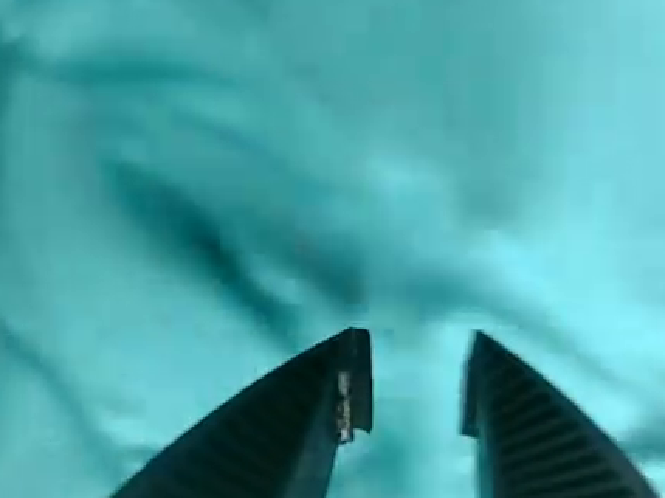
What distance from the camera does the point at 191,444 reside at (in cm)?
10.3

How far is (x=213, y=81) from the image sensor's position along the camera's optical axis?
0.14m

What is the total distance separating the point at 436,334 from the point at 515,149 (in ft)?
0.14

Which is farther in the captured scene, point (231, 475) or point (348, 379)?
point (348, 379)

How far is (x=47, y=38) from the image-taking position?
132 mm

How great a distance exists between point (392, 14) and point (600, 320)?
0.08 metres

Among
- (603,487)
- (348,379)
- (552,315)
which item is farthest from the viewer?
(552,315)

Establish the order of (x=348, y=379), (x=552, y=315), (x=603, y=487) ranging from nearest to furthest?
(x=603, y=487) < (x=348, y=379) < (x=552, y=315)

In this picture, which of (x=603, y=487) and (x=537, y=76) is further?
(x=537, y=76)

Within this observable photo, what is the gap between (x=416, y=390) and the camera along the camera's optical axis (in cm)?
16.0

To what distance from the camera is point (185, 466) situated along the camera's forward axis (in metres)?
0.10

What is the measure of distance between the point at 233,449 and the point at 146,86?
7.1 cm

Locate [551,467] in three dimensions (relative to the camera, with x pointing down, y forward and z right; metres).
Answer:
(0.029, 0.093, 0.029)

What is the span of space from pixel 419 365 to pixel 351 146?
52 mm

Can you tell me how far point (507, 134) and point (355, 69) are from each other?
35 millimetres

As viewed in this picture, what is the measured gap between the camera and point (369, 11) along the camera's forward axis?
13.5 centimetres

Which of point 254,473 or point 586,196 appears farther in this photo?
point 586,196

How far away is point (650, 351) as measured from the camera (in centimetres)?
16.3

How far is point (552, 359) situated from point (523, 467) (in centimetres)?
6.9

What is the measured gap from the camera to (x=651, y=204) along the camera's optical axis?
151 millimetres

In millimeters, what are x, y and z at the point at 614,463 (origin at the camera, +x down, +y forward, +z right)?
(29, 93, 38)

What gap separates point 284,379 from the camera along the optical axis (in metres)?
0.12

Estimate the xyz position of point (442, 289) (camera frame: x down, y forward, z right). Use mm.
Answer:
(9, 151, 24)
